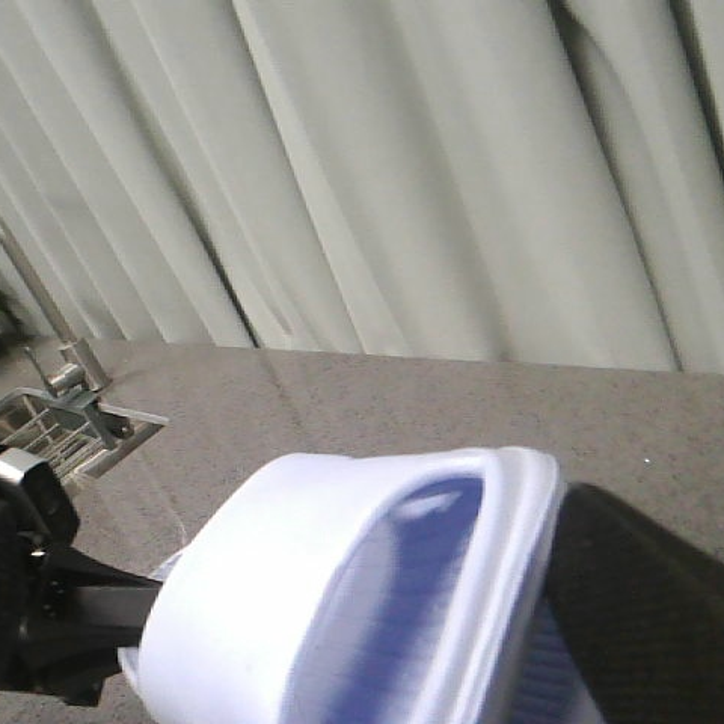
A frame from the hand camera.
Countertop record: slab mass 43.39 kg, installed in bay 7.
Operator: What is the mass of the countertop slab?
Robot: 43.39 kg
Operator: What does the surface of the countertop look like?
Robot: It is grey-brown with a fine speckled pattern.
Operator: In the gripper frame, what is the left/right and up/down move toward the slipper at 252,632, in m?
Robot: Lining the jaws up with the slipper at 252,632 requires a translation of 0.007 metres to the left and 0.027 metres down.
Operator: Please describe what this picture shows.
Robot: A pale, open-ended object that looks like a slipper is held by a black gripper over a speckled counter, with a metal tap and sink at the left and a pleated pale curtain along the back.
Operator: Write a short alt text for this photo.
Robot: A black gripper holds a pale slipper-like object above a speckled countertop, with a light curtain behind.
